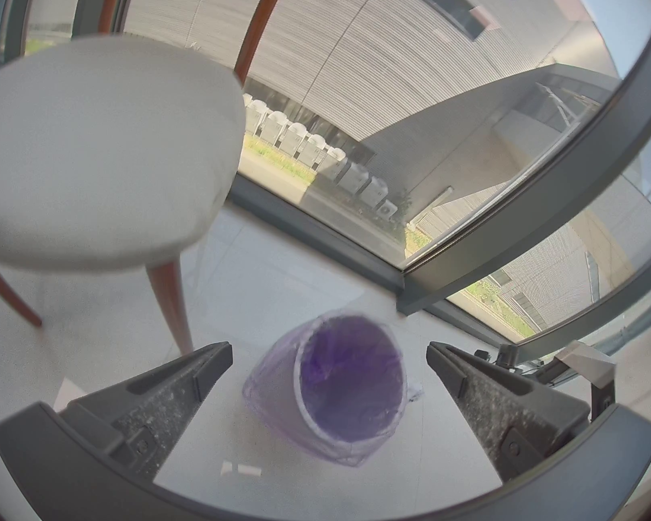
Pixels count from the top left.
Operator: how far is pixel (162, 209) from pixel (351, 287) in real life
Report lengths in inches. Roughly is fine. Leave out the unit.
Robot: 27
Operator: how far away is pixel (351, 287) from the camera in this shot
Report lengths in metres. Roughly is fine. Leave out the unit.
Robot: 0.74
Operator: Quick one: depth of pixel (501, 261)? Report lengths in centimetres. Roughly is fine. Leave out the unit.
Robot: 51
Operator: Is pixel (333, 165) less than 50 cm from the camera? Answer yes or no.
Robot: no
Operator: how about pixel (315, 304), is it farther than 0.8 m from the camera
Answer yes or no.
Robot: no
